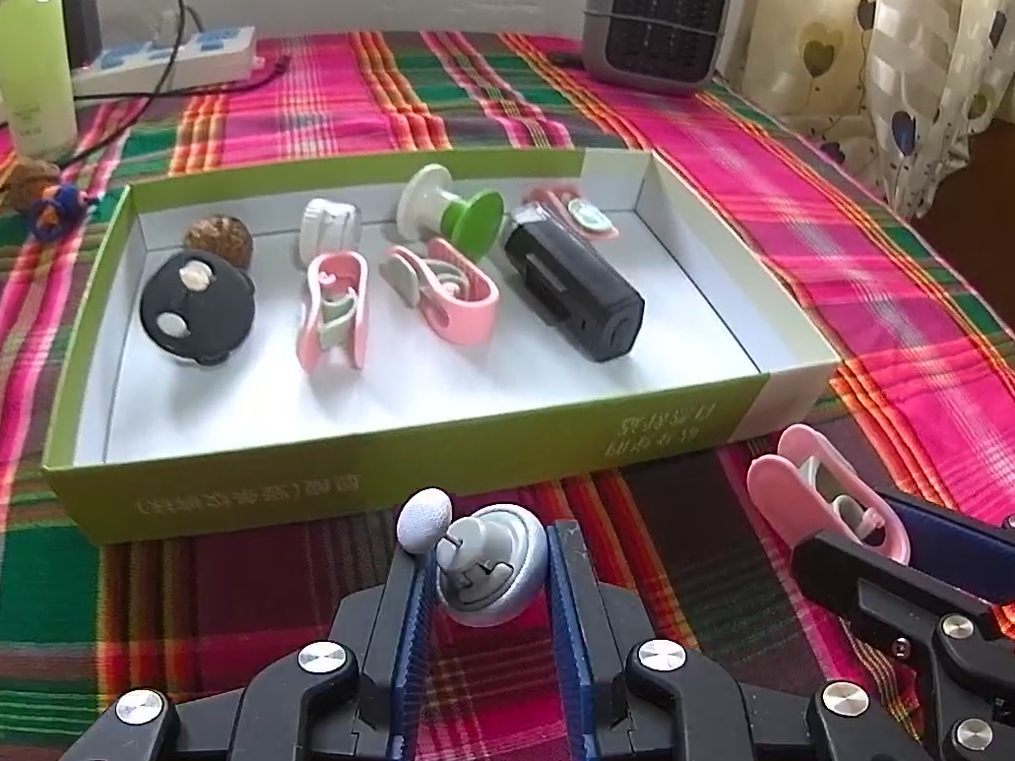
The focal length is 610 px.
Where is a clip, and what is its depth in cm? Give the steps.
Pixel: (446, 287)
Edges: (421, 314), (469, 259)
Span in the image = √((469 − 421)² + (314 − 259)²) = 73 px
Actual span ≈ 2.7 cm
Depth = focal length × actual span / span in the image = 610 × 2.7 / 73 = 22.6 cm
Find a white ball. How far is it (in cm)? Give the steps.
Pixel: (424, 518)
Edges: (403, 547), (444, 492)
Span in the image = √((444 − 403)² + (547 − 492)²) = 69 px
Actual span ≈ 1.3 cm
Depth = focal length × actual span / span in the image = 610 × 1.3 / 69 = 11.5 cm
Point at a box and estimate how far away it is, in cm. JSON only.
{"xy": [380, 438], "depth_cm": 14.1}
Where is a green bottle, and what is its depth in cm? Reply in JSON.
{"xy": [25, 25], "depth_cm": 22.7}
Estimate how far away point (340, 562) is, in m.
0.156
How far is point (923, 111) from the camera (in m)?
0.488
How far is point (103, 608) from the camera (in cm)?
13.4
